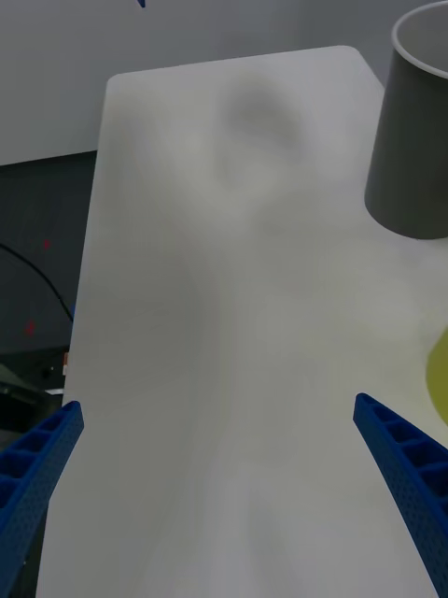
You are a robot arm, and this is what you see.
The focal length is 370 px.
In three-dimensional space, how far apart are point (x=413, y=149) and the gray bin at (x=412, y=141) in cm?
about 0.9 cm
am i right that point (x=413, y=149) is further from camera than point (x=107, y=252)
True or false?
false
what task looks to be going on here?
Probably a tabletop pick-and-place setup, though no specific task is clearly underway.
Can you tell me which is farther away, point (x=210, y=84) or point (x=215, y=245)?
point (x=210, y=84)
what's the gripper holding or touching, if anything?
Nothing appears to be held; there's only bare white tabletop visible between the fingers.
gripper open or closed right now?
Open, fingers wide apart
Tell me by how much point (x=374, y=181) is farther from the camera than the gray bin at (x=412, y=141). Use cm.
about 10.3 cm
